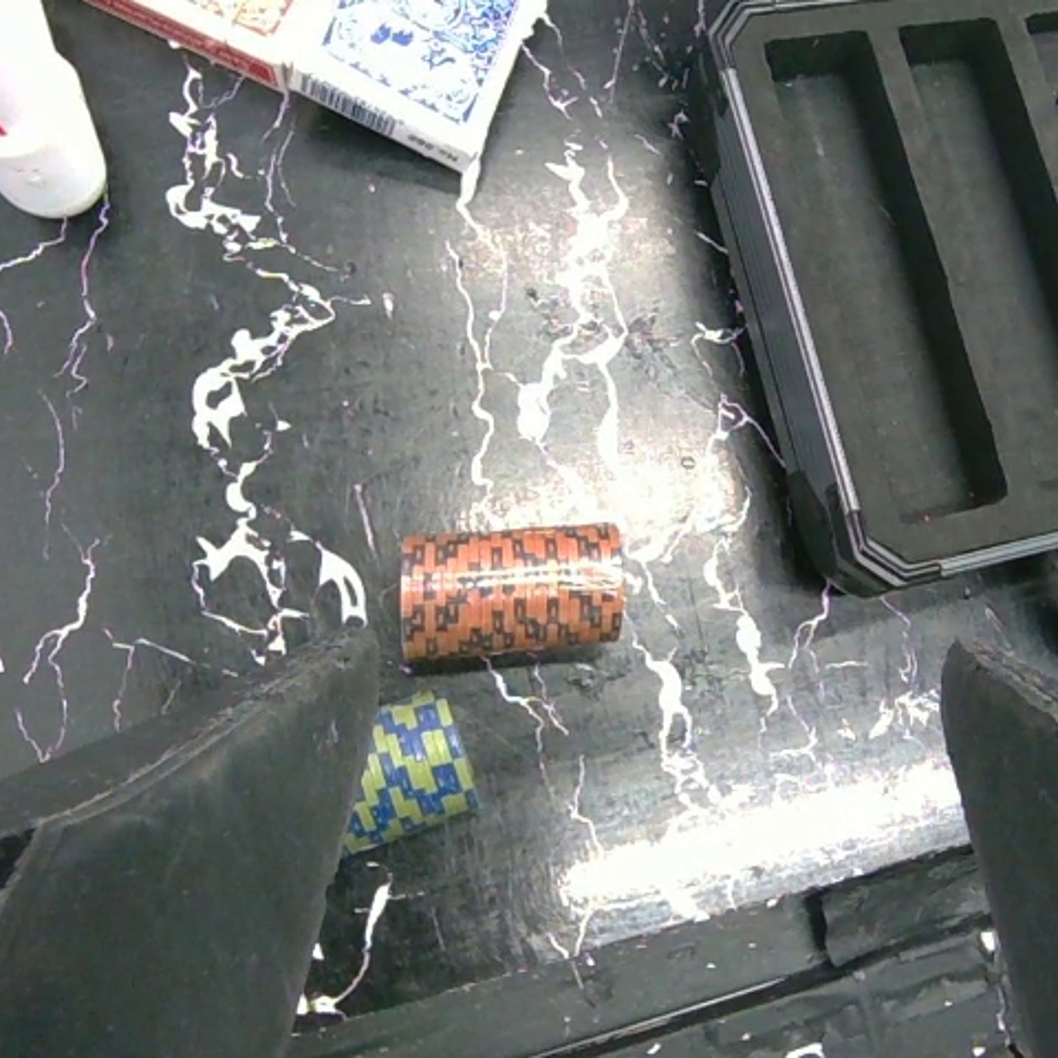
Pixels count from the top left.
how long is the orange-and-black chip roll at (514,596) actually, not in the image
Report lengths in centimeters. Number only.
=> 6.7
Can the hand, opened 9cm, get around the orange-and-black chip roll at (514,596)? Return a boolean.
=> true
distance camera the orange-and-black chip roll at (514,596)
Report lengths in centimeters. Number only.
=> 28.9
depth from camera for the blue-and-yellow roll at (411,770)
Report lengths in centimeters. Number only.
=> 27.4
